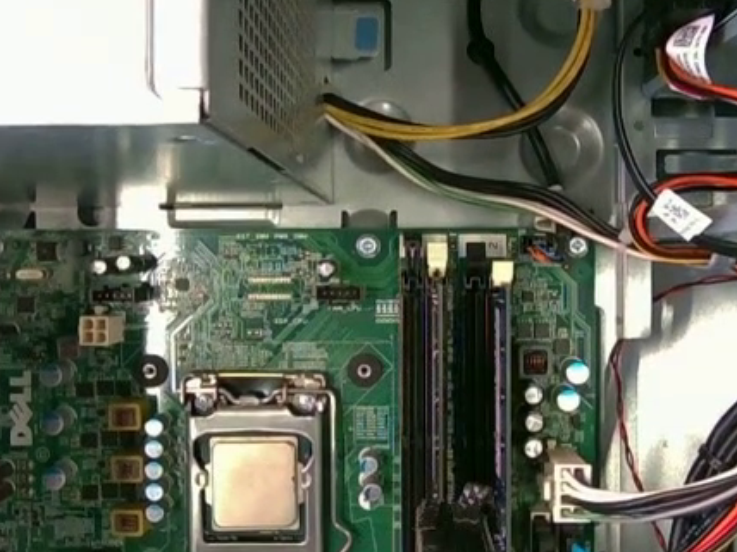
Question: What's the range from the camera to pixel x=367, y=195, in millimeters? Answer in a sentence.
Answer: Measured from the camera, pixel x=367, y=195 is 247 mm away.

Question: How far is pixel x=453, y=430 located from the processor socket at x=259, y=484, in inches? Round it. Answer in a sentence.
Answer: Pixel x=453, y=430 and the processor socket at x=259, y=484 sit about 3 in from each other.

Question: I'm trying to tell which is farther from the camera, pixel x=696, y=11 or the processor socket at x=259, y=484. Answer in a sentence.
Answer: Between pixel x=696, y=11 and the processor socket at x=259, y=484, the greater distance from the camera belongs to the processor socket at x=259, y=484.

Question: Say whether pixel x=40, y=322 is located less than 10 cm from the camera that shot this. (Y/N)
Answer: N

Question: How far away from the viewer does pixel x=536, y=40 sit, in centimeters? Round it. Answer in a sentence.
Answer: The depth of pixel x=536, y=40 is 24 cm.

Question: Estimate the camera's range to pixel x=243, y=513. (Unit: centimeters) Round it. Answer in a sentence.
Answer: From where the picture was taken, pixel x=243, y=513 is about 24 cm away.

